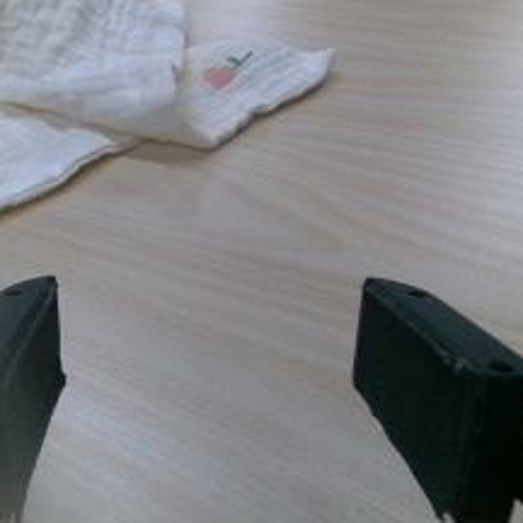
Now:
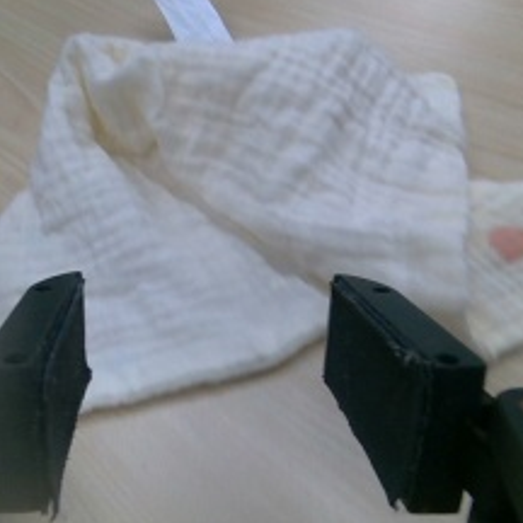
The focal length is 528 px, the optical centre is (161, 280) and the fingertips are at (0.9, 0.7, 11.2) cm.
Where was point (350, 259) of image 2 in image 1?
[102, 95]
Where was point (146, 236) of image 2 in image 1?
out of view
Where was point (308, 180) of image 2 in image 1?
[66, 55]
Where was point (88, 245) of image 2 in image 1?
out of view
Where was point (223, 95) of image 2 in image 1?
out of view
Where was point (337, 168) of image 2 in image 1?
[88, 46]
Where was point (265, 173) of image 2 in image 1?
[33, 57]
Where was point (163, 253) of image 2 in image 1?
out of view
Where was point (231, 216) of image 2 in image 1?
[16, 100]
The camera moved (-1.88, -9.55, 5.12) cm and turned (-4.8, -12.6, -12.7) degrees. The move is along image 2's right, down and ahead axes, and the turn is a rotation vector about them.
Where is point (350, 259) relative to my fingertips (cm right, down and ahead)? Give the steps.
In image 1: (102, 95)
Lens distortion: small
With the camera's turn undone = (102, 95) rotated by (4.8, 12.6, 12.7) degrees = (267, 46)
Shift in y = 46 − 259 = -213 px
Pixels from centre = 46 − 280 = -234 px
Depth = (focal length × move down − pixels from centre × move ahead) ÷ shift = (528 × (-9.55) − (-234) × 5.12) ÷ (-213) = (-5042.4 − (-1198.08)) ÷ (-213) = -3844.32 ÷ (-213) = 18.0 cm
Right of the camera = (x − centre x) × depth ÷ focal length = (350 − 161) × 18.0 ÷ 528 = 6.4 cm
Down from the camera = (y − centre y) × depth ÷ focal length = (259 − 280) × 18.0 ÷ 528 = -0.7 cm
Offset = (right, down, depth) − fingertips = (6.4, -0.7, 18.0) − (0.9, 0.7, 11.2) = (5.5, -1.4, 6.8) cm
Would closing now pinch that exact spot? no
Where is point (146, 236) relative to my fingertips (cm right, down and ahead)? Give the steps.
In image 1: out of view, so can't triangulate
Estimated depth ≈ 20.8 cm
Right of the camera = (x − centre x) × depth ÷ focal length = (146 − 161) × 20.8 ÷ 528 = -0.6 cm
Down from the camera = (y − centre y) × depth ÷ focal length = (236 − 280) × 20.8 ÷ 528 = -1.7 cm
Offset = (right, down, depth) − fingertips = (-0.6, -1.7, 20.8) − (0.9, 0.7, 11.2) = (-1.5, -2.4, 9.6) cm
Would closing now pinch that exact spot? no
